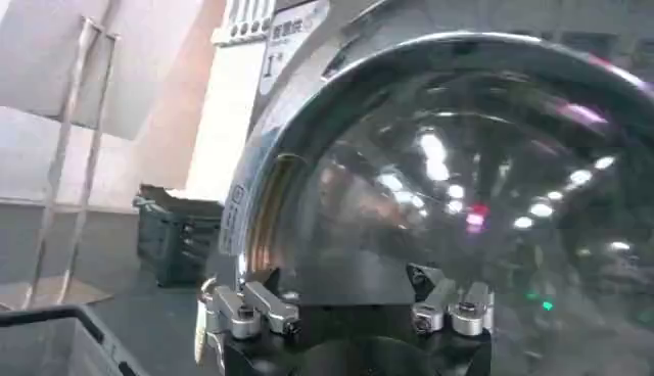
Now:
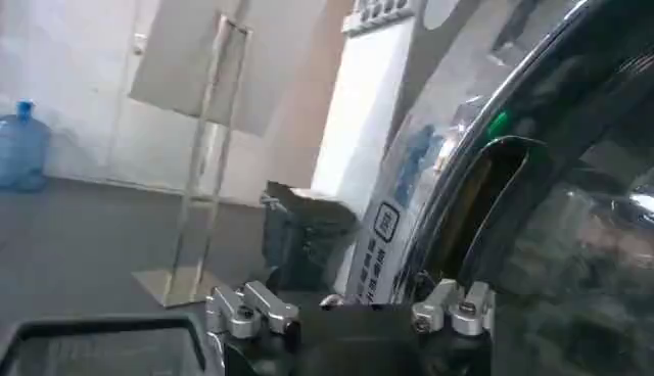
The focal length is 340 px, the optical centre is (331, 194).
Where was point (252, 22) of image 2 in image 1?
[121, 30]
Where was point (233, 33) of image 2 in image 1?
[99, 38]
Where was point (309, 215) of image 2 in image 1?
[186, 213]
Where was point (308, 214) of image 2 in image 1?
[185, 212]
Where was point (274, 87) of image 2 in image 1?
[146, 92]
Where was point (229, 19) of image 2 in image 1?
[94, 25]
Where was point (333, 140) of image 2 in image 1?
[208, 142]
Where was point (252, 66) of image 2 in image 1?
[122, 71]
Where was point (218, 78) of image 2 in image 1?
[84, 81]
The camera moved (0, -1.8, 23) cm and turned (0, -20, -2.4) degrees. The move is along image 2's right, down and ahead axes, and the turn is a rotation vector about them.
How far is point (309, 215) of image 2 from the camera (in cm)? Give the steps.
Match in image 1: (186, 213)
Lens distortion: small
With the camera's turn undone = (186, 213) rotated by (0, 20, 2.4) degrees = (312, 208)
Disparity in y = 208 - 215 = -7 px, too small to triangulate
Estimated depth ~ 155.2 cm
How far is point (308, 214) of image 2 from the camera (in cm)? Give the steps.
Match in image 1: (185, 212)
Lens distortion: small
With the camera's turn undone = (185, 212) rotated by (0, 20, 2.4) degrees = (311, 207)
Disparity in y = 207 - 214 = -7 px, too small to triangulate
Estimated depth ~ 155.3 cm
